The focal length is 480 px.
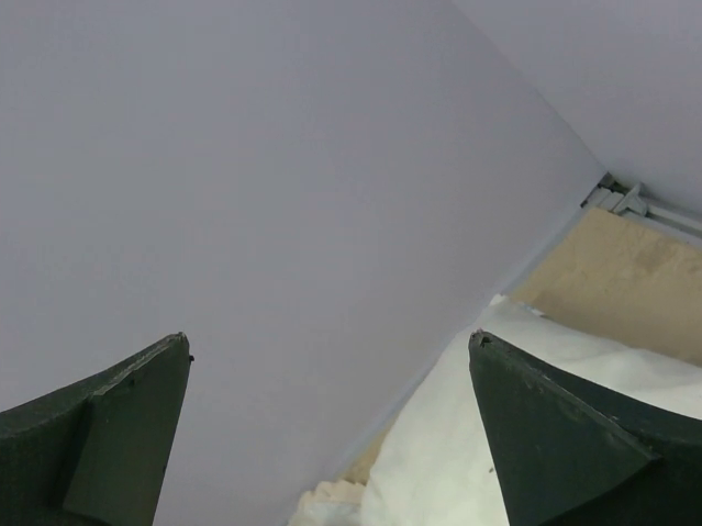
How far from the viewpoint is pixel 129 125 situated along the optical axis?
1.905 feet

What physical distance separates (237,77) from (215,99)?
39 mm

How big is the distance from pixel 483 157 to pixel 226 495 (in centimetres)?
72.8

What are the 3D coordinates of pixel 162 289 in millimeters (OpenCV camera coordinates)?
(-271, 38, 672)

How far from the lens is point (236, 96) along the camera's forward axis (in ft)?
1.966

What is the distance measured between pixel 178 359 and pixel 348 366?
0.675m

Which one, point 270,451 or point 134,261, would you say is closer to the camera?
point 134,261

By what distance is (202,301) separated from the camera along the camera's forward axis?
695 millimetres

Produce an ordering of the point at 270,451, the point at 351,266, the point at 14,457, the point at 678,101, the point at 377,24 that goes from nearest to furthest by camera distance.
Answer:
the point at 14,457 → the point at 678,101 → the point at 377,24 → the point at 351,266 → the point at 270,451

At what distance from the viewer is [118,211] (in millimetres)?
617

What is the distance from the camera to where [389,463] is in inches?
21.91

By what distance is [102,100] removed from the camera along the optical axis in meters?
0.562

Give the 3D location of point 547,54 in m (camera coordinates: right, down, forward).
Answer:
(0.229, -0.243, 0.563)

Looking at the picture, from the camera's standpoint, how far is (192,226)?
0.649 m

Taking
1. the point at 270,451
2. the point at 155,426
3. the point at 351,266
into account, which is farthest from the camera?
the point at 270,451

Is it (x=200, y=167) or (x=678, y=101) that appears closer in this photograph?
(x=678, y=101)

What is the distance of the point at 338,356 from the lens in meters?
0.786

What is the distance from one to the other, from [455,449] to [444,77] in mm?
473

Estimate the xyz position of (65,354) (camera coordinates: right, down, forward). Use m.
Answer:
(-0.418, 0.133, 0.678)

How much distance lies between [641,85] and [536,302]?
333 mm

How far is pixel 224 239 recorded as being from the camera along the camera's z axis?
0.667m

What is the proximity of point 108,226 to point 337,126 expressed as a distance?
1.097ft

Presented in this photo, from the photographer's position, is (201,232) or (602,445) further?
(201,232)
